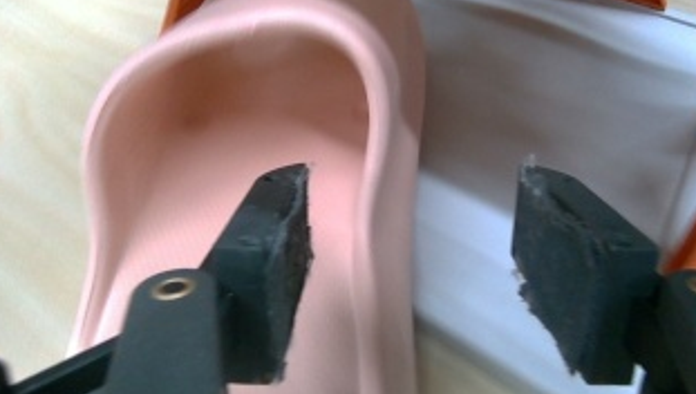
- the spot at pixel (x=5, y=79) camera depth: 26.3 cm
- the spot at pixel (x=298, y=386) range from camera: 14.0 cm
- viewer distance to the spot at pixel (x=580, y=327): 7.6 cm
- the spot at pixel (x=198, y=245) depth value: 17.3 cm
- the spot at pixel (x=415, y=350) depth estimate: 16.1 cm
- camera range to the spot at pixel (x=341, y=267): 16.8 cm
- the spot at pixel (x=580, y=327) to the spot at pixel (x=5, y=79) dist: 30.0 cm
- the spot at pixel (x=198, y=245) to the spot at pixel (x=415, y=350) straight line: 8.2 cm
